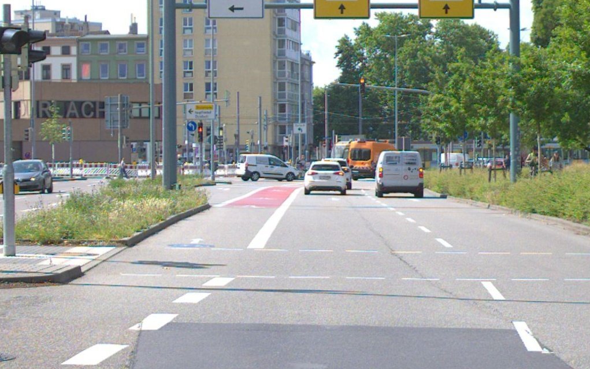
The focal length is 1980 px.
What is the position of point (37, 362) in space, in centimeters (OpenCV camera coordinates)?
(-180, 124, 1387)

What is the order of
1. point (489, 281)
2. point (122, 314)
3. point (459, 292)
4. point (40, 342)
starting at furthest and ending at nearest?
1. point (489, 281)
2. point (459, 292)
3. point (122, 314)
4. point (40, 342)

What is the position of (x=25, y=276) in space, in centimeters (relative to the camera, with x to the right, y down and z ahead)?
(-307, 104, 2263)

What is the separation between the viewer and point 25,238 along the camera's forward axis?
27.4m

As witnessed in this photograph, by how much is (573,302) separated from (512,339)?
4.63 meters

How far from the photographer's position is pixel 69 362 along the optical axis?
1389 cm

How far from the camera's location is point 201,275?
2387 centimetres

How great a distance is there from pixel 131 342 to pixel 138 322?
1.98 meters

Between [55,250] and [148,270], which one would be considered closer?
[148,270]

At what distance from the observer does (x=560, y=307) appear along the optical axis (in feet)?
64.4

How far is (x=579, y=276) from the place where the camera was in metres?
24.4

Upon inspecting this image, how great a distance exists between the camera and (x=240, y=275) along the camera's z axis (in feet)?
78.3

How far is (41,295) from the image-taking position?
19.9 metres

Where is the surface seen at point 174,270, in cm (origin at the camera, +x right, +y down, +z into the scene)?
(-149, 107, 2461)

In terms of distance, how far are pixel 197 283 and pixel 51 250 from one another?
570cm

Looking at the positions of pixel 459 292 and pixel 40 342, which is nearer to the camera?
pixel 40 342

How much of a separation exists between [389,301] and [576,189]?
24.2 meters

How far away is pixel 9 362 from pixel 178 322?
11.7 feet

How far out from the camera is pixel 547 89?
54.4 m

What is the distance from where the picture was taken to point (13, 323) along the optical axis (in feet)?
55.6

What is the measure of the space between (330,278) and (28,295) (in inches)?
194

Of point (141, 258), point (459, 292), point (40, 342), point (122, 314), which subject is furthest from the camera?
point (141, 258)
